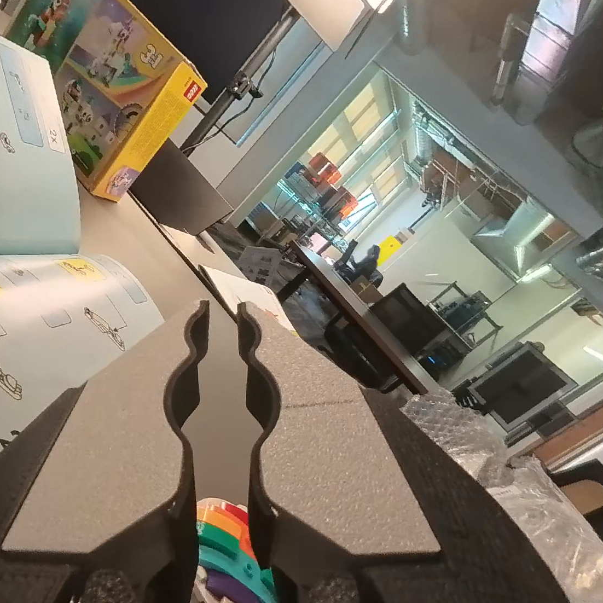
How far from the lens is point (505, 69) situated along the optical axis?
4351mm

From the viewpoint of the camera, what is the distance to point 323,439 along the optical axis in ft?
0.272

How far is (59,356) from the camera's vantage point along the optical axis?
7.10 inches

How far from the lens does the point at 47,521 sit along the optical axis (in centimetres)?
5.9

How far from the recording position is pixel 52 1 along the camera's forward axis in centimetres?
40.7

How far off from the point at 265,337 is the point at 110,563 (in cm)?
6.5

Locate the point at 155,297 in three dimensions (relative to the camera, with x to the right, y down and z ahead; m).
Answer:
(-0.122, -0.001, 0.343)

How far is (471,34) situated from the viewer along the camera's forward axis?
4941 millimetres

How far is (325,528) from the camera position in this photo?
6.5 cm

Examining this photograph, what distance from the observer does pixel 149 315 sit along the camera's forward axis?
0.268 m

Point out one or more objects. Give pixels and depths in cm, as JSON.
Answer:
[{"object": "box", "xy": [109, 81], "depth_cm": 39.0}, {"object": "rainbow assembly", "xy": [228, 558], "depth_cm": 17.6}]

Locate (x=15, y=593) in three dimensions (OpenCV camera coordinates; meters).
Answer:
(-0.039, 0.039, 0.049)
